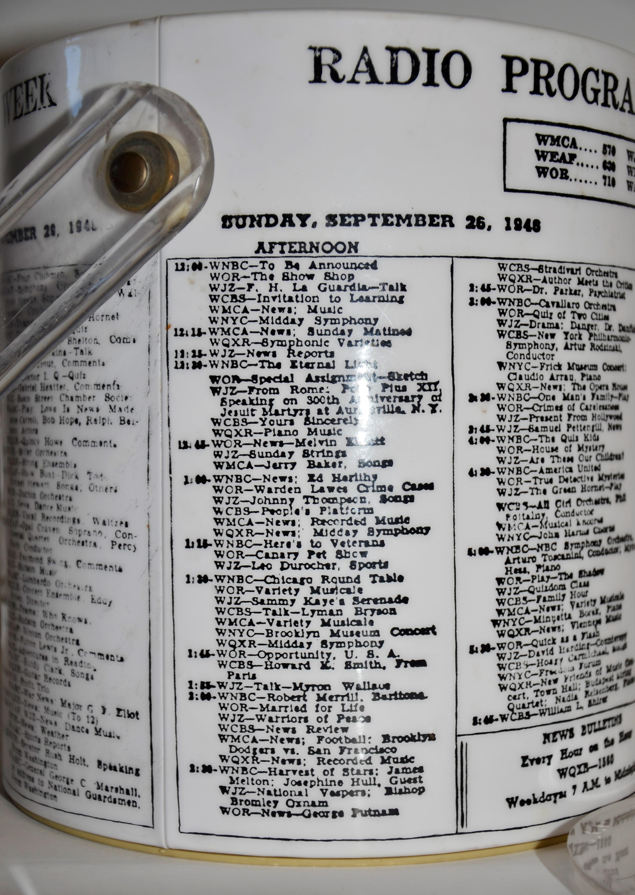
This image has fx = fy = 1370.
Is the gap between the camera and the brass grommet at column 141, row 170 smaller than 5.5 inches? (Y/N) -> N.
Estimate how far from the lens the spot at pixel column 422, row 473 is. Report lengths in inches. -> 11.9 inches.
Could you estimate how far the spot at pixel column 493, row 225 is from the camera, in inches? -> 12.0 inches.
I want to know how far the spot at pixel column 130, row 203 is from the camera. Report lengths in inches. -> 11.9 inches.
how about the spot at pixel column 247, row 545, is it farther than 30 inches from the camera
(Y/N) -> N.
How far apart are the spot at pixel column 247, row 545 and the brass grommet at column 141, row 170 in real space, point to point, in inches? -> 3.4 inches.
